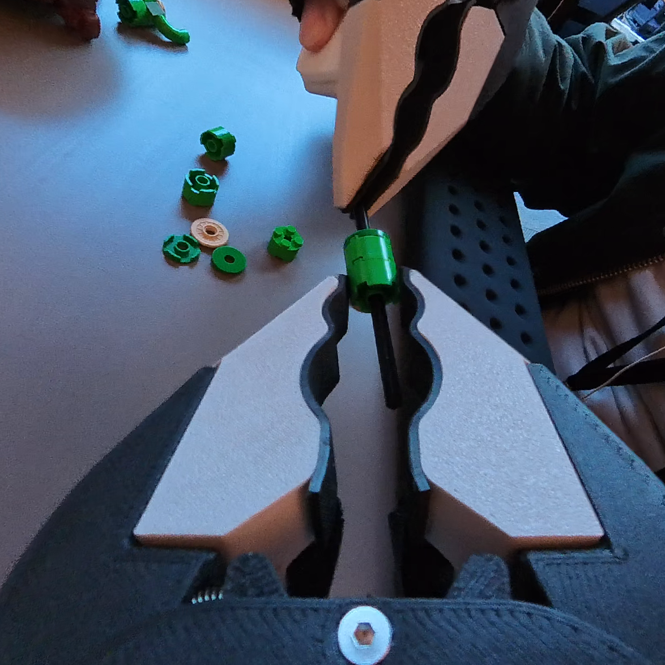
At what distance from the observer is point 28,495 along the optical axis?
0.486 ft

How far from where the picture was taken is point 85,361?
0.175 metres

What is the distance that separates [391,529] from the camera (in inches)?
7.30

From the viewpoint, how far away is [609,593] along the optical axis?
0.055m

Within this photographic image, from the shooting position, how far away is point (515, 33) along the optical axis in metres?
0.182

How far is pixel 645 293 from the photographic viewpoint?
0.952ft

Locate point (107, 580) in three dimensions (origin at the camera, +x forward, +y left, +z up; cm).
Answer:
(6.4, 2.8, -3.2)

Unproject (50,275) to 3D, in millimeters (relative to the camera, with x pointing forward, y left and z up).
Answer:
(186, 106, 23)

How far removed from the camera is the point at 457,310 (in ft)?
0.362

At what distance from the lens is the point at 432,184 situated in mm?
300

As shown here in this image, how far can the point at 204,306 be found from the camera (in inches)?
8.12
